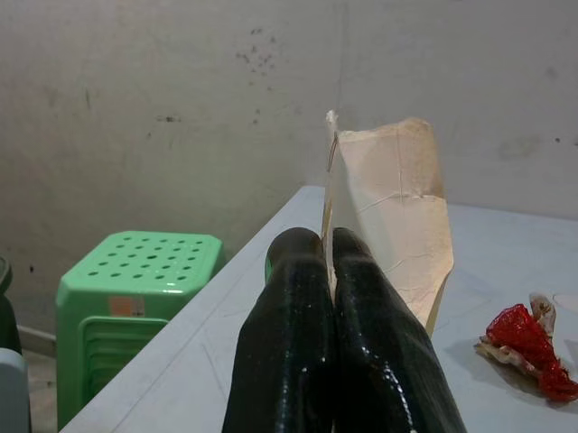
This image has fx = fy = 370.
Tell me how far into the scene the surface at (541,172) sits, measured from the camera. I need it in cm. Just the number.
82.3
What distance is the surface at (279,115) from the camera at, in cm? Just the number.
82.1
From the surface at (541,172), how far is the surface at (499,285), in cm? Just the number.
55.3
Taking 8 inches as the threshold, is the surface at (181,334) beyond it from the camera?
yes
